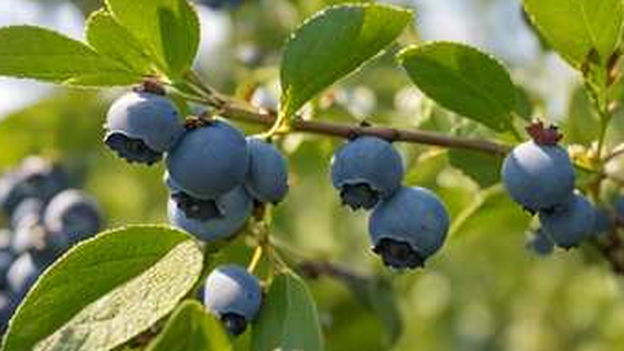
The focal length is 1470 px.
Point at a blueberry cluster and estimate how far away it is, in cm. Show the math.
Location: (197, 162)
Endpoints: (111, 107), (277, 203)
Span in pixels = √((277 - 111)² + (203 - 107)²) = 192 px
Real span ≈ 3.0 cm
Depth = focal length × real span / span in pixels = 1470 × 3.0 / 192 = 23.0 cm
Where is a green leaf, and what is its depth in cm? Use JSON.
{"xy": [102, 296], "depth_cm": 23.0}
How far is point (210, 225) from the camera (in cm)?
23.8
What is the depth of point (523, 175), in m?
0.236
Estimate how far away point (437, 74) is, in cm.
24.5
